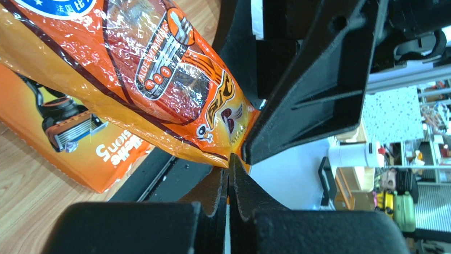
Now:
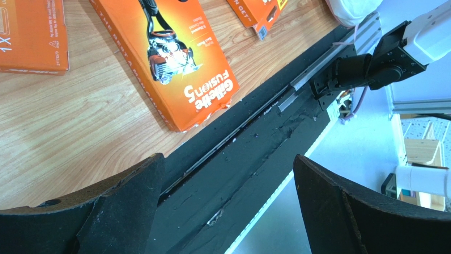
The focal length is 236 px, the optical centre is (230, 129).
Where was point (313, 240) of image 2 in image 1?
on the gripper
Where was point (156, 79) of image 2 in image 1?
[59, 150]
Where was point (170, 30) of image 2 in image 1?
[64, 97]
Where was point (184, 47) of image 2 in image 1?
[85, 109]
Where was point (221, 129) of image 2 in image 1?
[149, 171]
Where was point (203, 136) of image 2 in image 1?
[130, 184]
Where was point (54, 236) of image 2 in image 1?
on the gripper
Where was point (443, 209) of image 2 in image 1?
[374, 170]
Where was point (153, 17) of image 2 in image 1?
[40, 89]
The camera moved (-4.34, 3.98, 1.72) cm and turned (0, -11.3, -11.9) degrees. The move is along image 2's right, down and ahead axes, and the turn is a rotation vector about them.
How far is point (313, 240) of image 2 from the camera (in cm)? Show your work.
Same point in image 1: it moves with the camera, so can't triangulate
Estimated depth ≈ 11.3 cm
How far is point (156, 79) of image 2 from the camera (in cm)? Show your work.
Same point in image 1: (59, 150)
Lens distortion: small
Without the rotation = (59, 150) rotated by (0, 11.3, 11.9) degrees = (121, 120)
Disparity in y = 120 − 79 = 41 px
Pixels from centre = 120 − 129 = -9 px
Depth = (focal length × move down − pixels from centre × move ahead) ÷ disparity = (236 × 3.98 − (-9) × 1.72) ÷ 41 = (939.28 − (-15.48)) ÷ 41 = 954.76 ÷ 41 = 23.3 cm
